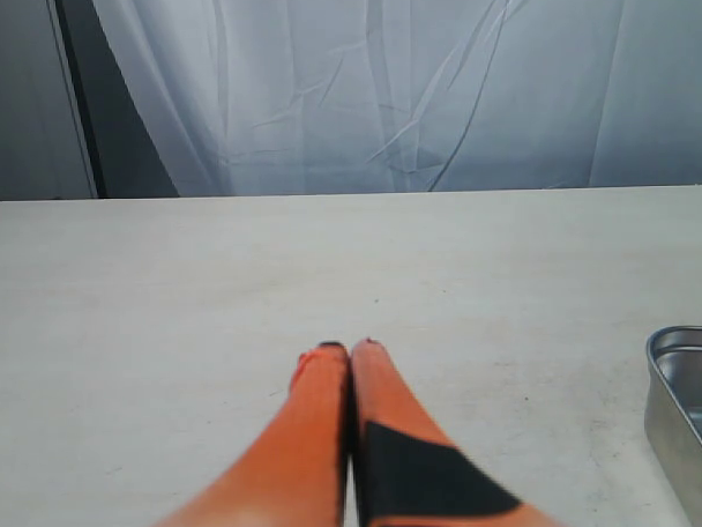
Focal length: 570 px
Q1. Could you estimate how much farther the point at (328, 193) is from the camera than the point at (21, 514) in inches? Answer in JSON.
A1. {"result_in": 18}

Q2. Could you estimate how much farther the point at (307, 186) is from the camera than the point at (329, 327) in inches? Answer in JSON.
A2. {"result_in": 12}

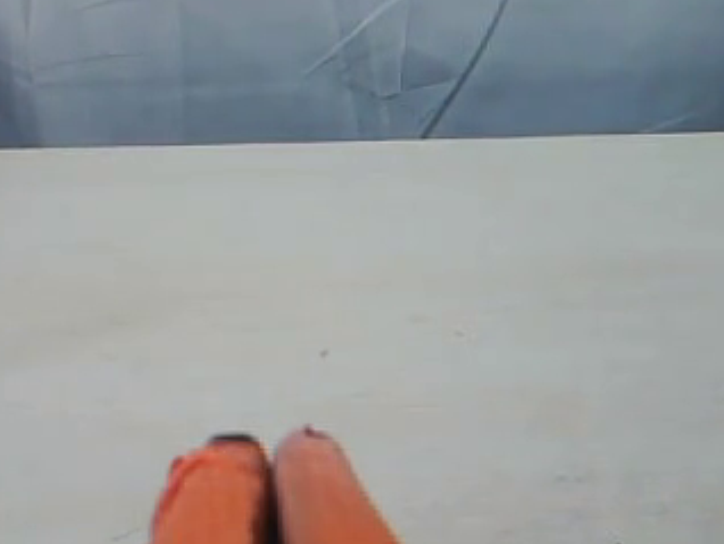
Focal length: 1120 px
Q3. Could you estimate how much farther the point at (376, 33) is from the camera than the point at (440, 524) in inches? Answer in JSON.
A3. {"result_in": 14}

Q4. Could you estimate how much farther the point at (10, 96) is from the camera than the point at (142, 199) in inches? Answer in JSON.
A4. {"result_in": 6}

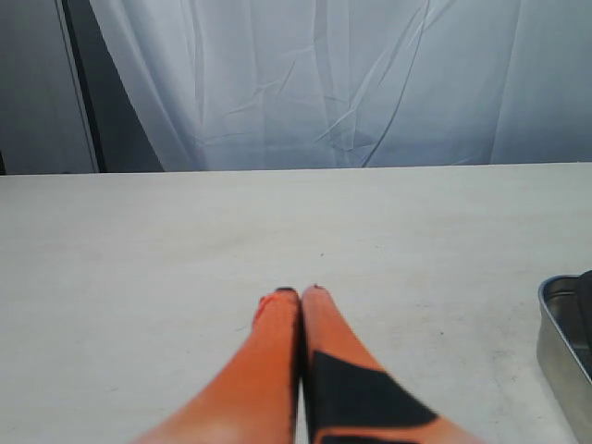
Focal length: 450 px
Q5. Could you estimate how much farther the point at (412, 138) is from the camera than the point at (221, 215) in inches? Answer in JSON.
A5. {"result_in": 8}

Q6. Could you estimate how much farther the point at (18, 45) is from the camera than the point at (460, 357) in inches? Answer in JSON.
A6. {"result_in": 15}

